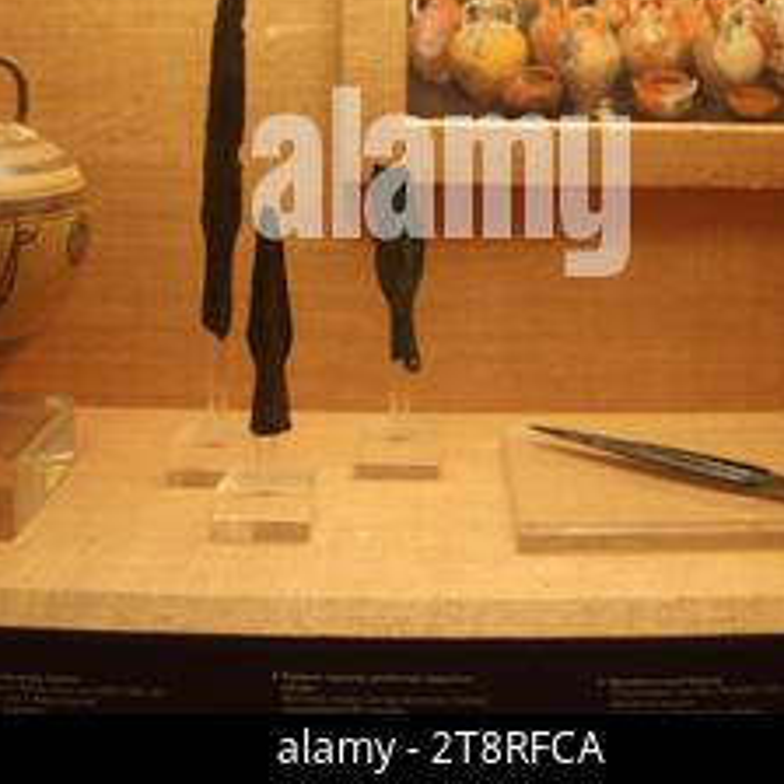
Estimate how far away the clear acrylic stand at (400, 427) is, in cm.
85.6
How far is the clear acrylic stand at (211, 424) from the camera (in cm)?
84.9
